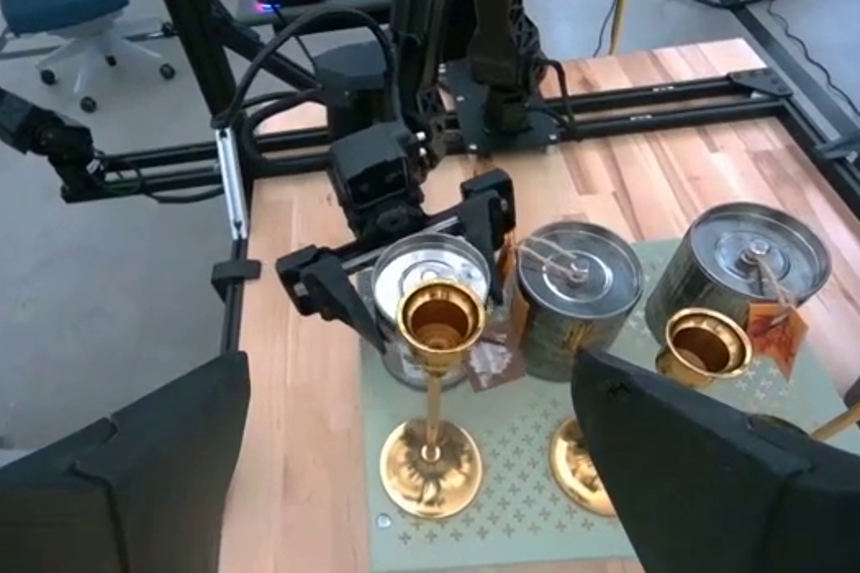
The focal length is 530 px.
**Which way is the brown tag at column 493, row 362 from the gripper, left or right?
a: left
b: right**
b: right

**Which way is the paper tag at column 778, row 328 from the gripper, left or right?
a: left
b: right**
b: right

**What's the along-axis gap between the gripper tips and the brown tag at column 493, row 362?
a: 25 centimeters
b: 3 centimeters
c: 6 centimeters
d: 12 centimeters**
a: 25 centimeters

**How far away along the pointing direction is the paper tag at column 778, row 328 from the gripper fingertips?
a: 11 centimeters
b: 18 centimeters**
b: 18 centimeters

